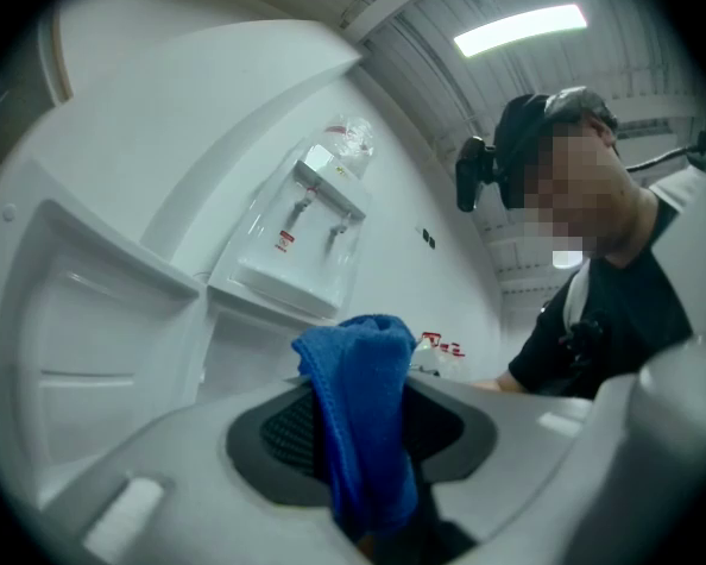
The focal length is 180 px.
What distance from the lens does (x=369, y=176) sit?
1.07 meters

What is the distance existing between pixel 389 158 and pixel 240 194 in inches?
48.15

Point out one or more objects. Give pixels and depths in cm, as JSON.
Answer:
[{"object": "blue cloth", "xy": [363, 424], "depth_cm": 7.4}]

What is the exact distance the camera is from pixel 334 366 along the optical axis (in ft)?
0.27

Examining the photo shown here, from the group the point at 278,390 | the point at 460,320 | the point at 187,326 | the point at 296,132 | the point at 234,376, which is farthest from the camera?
the point at 460,320

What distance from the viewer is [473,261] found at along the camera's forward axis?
250.6 cm

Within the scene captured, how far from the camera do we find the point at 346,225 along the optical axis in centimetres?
43.9

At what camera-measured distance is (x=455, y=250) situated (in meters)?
1.98

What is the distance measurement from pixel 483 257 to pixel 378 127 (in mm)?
3077

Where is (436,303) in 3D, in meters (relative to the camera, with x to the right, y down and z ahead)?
(0.735, 0.186, 1.487)

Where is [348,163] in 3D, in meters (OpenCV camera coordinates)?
(-0.014, -0.425, 0.575)

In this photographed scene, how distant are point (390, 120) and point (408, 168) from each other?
1.931 feet

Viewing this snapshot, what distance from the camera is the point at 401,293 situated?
1144mm

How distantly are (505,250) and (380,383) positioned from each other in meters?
4.62

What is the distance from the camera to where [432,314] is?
1411 mm

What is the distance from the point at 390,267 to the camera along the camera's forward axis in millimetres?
1093

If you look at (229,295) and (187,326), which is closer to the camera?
(187,326)

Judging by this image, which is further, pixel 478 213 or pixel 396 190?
pixel 478 213
